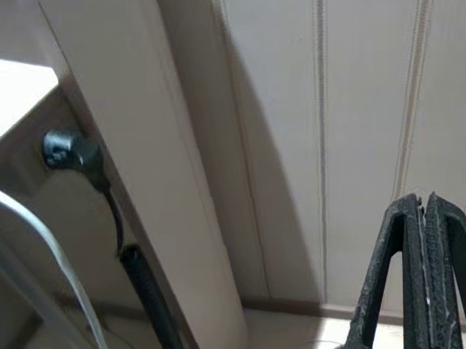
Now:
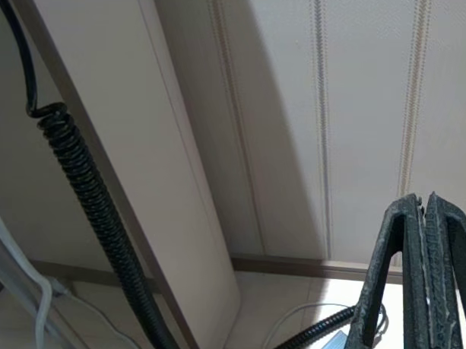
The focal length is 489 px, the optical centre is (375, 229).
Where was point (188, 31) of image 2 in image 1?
[215, 139]
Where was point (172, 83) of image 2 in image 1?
[202, 183]
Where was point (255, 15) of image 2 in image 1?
[270, 132]
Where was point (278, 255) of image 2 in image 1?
[281, 297]
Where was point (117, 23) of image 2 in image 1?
[168, 161]
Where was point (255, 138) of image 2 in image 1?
[266, 213]
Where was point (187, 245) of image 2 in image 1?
[210, 308]
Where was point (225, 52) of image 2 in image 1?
[244, 155]
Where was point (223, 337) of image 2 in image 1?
out of view
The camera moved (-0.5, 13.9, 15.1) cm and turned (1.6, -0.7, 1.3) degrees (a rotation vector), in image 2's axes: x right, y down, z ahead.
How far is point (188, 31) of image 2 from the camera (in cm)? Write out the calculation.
In image 1: (215, 139)
Lens distortion: small
Corrected for the turn = (215, 139) rotated by (-1.6, 0.7, -1.3) degrees = (220, 157)
Shift in y = 157 − 31 = 126 px
Pixels from centre = 157 − 229 = -72 px
Depth = (focal length × move down − pixels from centre × move ahead) / shift = (489 × 13.9 − (-72) × 15.1) / 126 = (6797.1 − (-1087.2)) / 126 = 7884.3 / 126 = 62.6 cm
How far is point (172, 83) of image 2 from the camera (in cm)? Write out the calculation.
In image 1: (202, 183)
Lens distortion: small
Corrected for the turn = (202, 183) rotated by (-1.6, 0.7, -1.3) degrees = (208, 201)
Shift in y = 201 − 83 = 118 px
Pixels from centre = 201 − 229 = -28 px
Depth = (focal length × move down − pixels from centre × move ahead) / shift = (489 × 13.9 − (-28) × 15.1) / 118 = (6797.1 − (-422.8)) / 118 = 7219.9 / 118 = 61.2 cm
